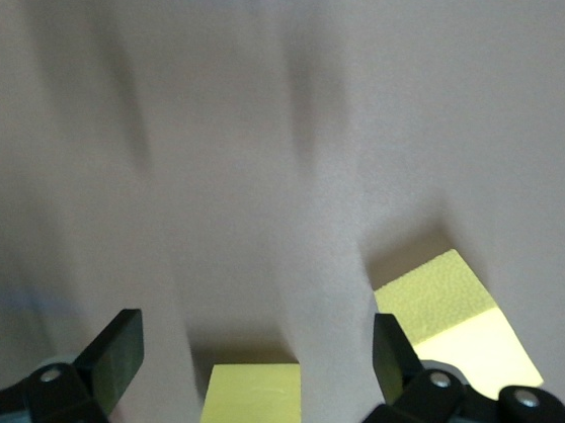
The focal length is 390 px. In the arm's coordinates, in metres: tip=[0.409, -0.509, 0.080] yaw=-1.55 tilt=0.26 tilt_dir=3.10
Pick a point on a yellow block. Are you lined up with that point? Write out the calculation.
Yellow block: at (247, 393)
Spot straight below the gripper: (268, 235)
Offset right in the picture ≈ -0.017 m
Offset up in the picture ≈ -0.108 m
Picture right, in the arm's axes = (cos(yaw), sin(yaw)) = (cos(-1.55), sin(-1.55)) = (0.021, -1.000)
Picture up, in the arm's axes = (-sin(yaw), cos(yaw)) = (1.000, 0.021)
Move = offset right × picture right + offset up × picture up = -0.017 × (0.021, -1.000) + (-0.108) × (1.000, 0.021) = (-0.108, 0.015) m
Target = tip + move = (0.409, -0.509) + (-0.108, 0.015) = (0.301, -0.494) m
Distance to move = √((-0.108)² + 0.015²) = 0.109 m
Lined up (within 0.02 m)? 0.109 ≥ 0.02, so no
